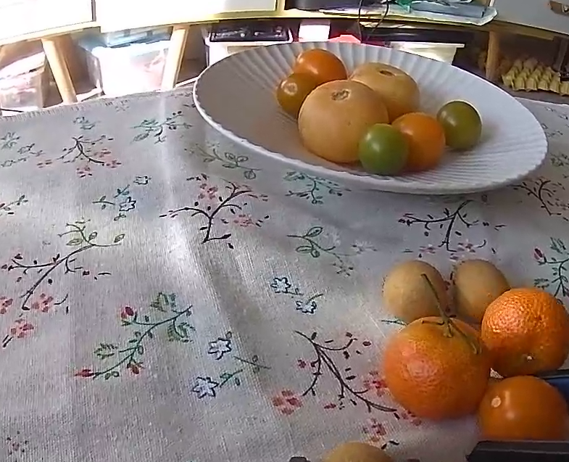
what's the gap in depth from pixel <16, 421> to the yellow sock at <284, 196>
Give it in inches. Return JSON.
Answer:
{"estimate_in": null}
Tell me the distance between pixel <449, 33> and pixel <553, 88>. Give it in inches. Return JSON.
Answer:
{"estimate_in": 17.3}
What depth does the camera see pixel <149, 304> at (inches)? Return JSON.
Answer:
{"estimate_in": 8.3}
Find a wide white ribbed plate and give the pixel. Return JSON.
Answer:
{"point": [255, 101]}
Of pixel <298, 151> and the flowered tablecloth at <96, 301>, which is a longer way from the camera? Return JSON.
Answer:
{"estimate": "pixel <298, 151>"}
